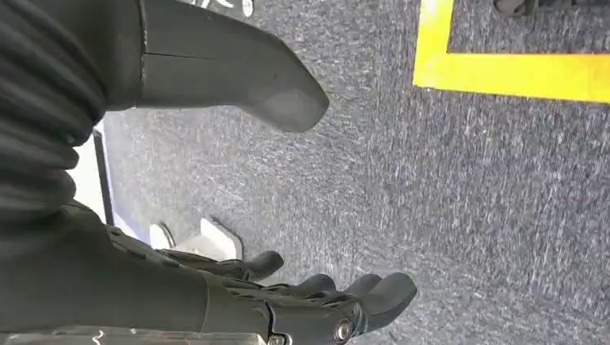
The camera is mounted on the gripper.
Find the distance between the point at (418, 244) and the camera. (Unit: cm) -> 70.5
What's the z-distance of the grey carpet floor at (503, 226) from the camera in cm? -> 57.4
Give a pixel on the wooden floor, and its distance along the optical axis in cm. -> not found
